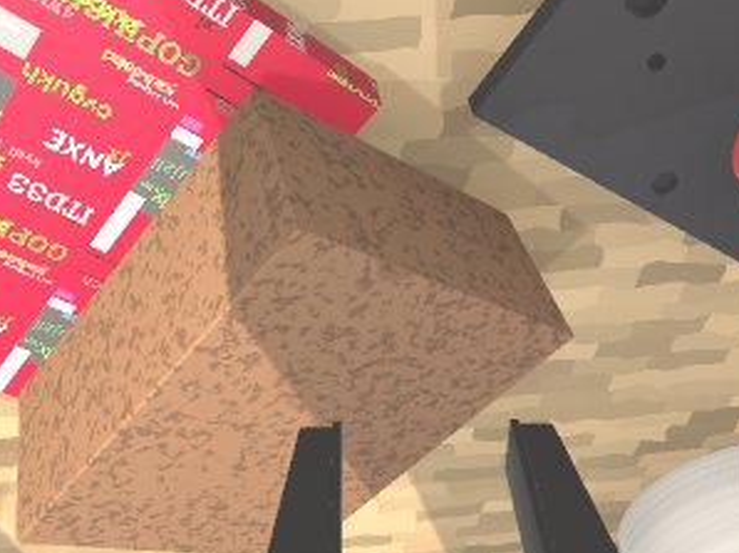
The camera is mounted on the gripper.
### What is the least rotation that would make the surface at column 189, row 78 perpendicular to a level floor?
90°

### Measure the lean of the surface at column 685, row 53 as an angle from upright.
90°

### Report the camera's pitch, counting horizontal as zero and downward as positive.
48°

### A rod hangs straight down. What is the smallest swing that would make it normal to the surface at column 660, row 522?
85°

